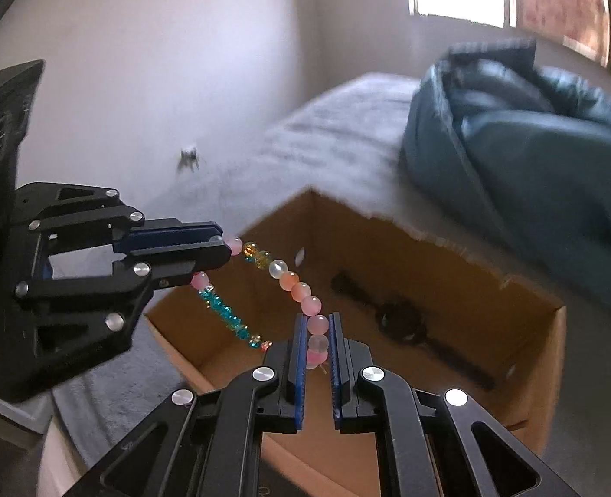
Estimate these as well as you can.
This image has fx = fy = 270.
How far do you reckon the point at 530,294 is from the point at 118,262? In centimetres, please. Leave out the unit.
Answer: 29.5
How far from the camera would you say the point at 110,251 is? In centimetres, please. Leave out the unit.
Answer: 40.3
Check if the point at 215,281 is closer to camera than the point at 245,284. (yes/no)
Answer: yes
